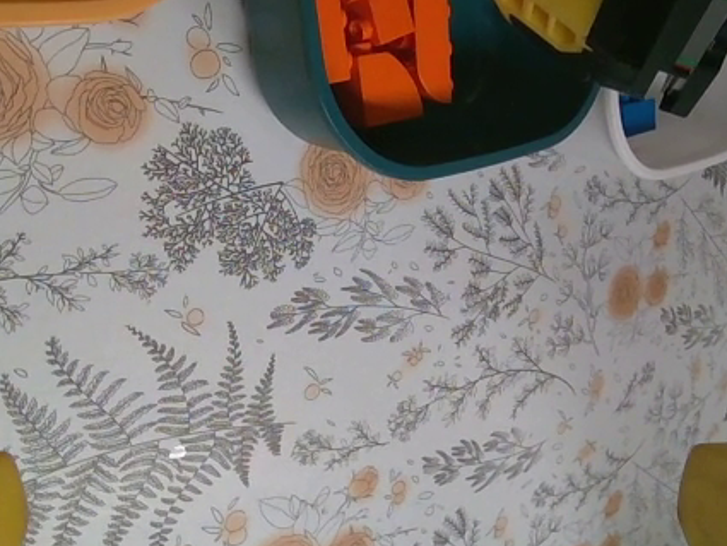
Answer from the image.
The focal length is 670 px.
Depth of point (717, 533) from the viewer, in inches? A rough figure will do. about 4 inches
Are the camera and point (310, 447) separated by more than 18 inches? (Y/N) N
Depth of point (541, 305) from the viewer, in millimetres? about 414 millimetres
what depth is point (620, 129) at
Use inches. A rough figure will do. about 12 inches
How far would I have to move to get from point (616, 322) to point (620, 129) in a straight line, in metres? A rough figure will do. about 0.19 metres
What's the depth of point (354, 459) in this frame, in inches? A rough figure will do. about 14 inches
